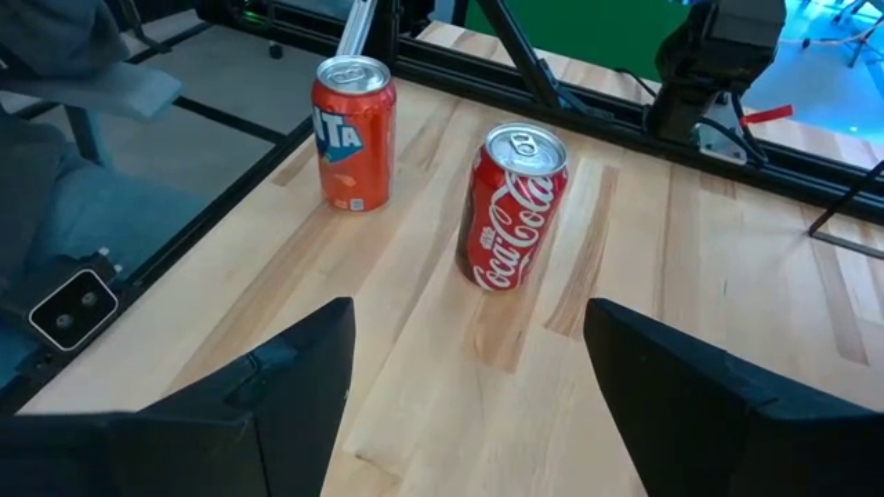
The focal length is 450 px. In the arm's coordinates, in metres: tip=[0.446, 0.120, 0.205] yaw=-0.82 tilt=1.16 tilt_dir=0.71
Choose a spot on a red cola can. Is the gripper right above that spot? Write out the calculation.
Red cola can: at (515, 207)
Spot straight below the gripper: below the picture
Offset right in the picture ≈ 0.048 m
Offset up in the picture ≈ 0.159 m
Picture right, in the arm's axes = (cos(yaw), sin(yaw)) = (cos(-0.82), sin(-0.82)) = (0.682, -0.731)
Picture up, in the arm's axes = (-sin(yaw), cos(yaw)) = (0.731, 0.682)
Move = offset right · picture right + offset up · picture up = 0.048 · (0.682, -0.731) + 0.159 · (0.731, 0.682) = (0.149, 0.073) m
Target = tip + move = (0.446, 0.120) + (0.149, 0.073) = (0.595, 0.193) m
Length of the move = √(0.149² + 0.073²) = 0.166 m
Lined up (within 0.02 m)? 0.166 ≥ 0.02, so no
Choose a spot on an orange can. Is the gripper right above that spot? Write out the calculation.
Orange can: at (354, 134)
Spot straight below the gripper: below the picture
Offset right in the picture ≈ -0.068 m
Offset up in the picture ≈ 0.235 m
Picture right, in the arm's axes = (cos(yaw), sin(yaw)) = (cos(-0.82), sin(-0.82)) = (0.682, -0.731)
Picture up, in the arm's axes = (-sin(yaw), cos(yaw)) = (0.731, 0.682)
Move = offset right · picture right + offset up · picture up = -0.068 · (0.682, -0.731) + 0.235 · (0.731, 0.682) = (0.125, 0.210) m
Target = tip + move = (0.446, 0.120) + (0.125, 0.210) = (0.571, 0.330) m
Length of the move = √(0.125² + 0.210²) = 0.244 m
Lined up (within 0.02 m)? 0.244 ≥ 0.02, so no
